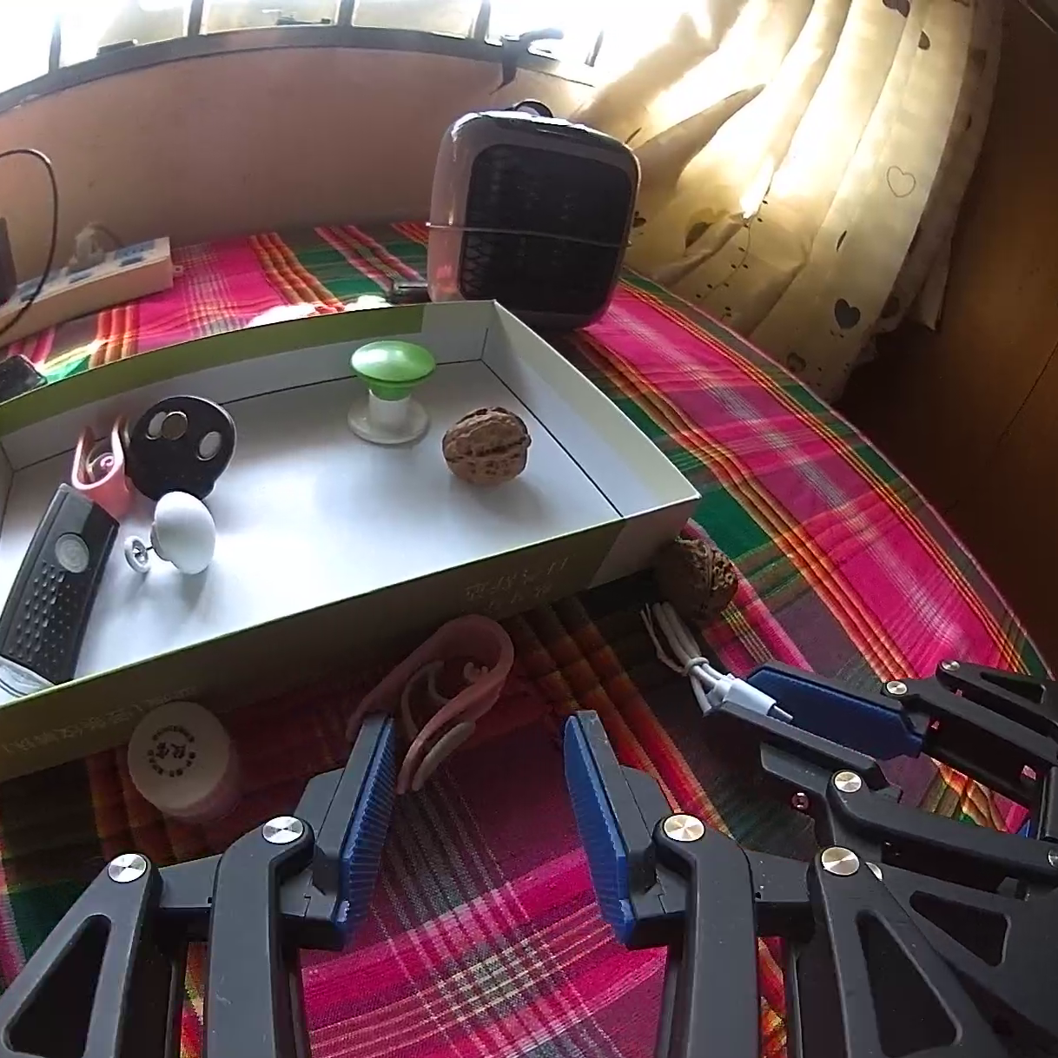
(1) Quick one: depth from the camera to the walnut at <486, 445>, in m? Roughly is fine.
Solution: 0.18 m
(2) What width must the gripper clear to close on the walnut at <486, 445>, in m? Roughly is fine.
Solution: 0.03 m
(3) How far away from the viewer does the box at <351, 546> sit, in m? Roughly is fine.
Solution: 0.17 m
